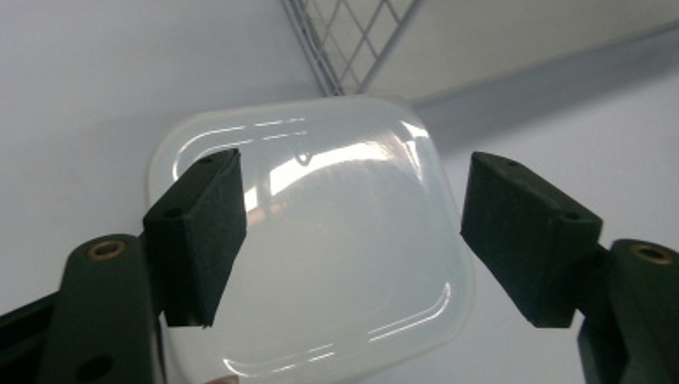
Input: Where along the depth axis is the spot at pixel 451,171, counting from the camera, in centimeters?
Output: 24.9 cm
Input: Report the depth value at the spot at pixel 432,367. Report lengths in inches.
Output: 8.3 in
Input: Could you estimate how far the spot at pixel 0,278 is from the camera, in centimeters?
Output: 16.8 cm
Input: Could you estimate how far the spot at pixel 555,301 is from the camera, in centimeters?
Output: 8.3 cm
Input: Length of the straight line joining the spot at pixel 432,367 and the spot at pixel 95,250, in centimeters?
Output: 19.2 cm
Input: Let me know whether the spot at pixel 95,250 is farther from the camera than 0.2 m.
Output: No
